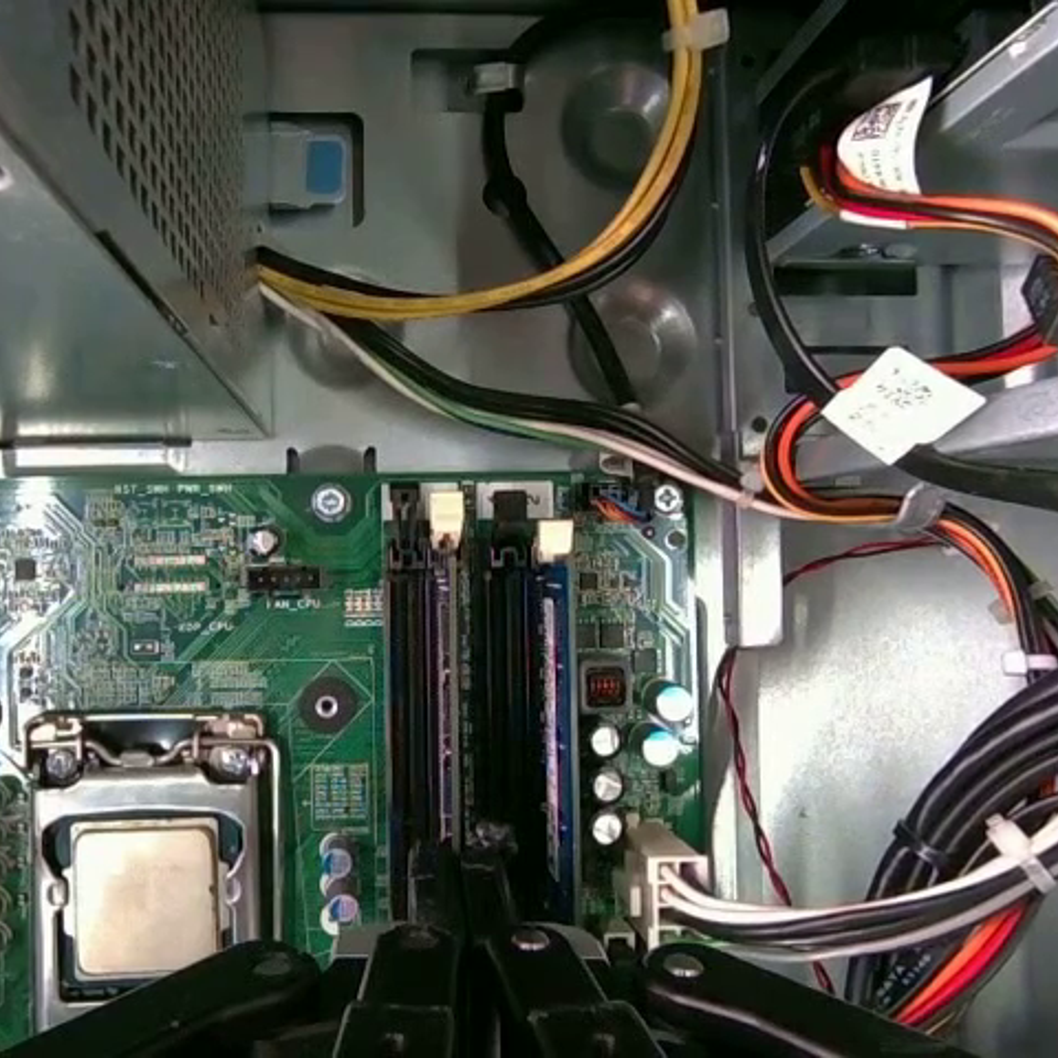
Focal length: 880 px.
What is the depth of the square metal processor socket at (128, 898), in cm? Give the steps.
Actual size ≈ 3.0 cm
Opposite edges: (71, 900), (216, 896)
Size in pixels = √((216 - 71)² + (900 - 896)²) = 145 px
Distance from the camera = focal length · actual size / size in pixels = 880 · 3.0 / 145 = 18.2 cm
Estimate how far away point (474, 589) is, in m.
0.180
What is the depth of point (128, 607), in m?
0.185
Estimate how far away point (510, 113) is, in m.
0.201
